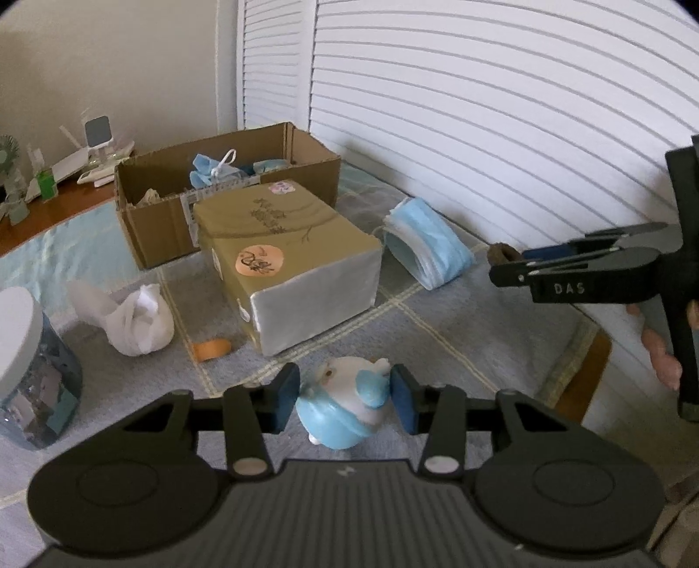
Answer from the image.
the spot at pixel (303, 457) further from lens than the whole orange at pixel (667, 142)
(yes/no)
This image doesn't seem to have a whole orange in it.
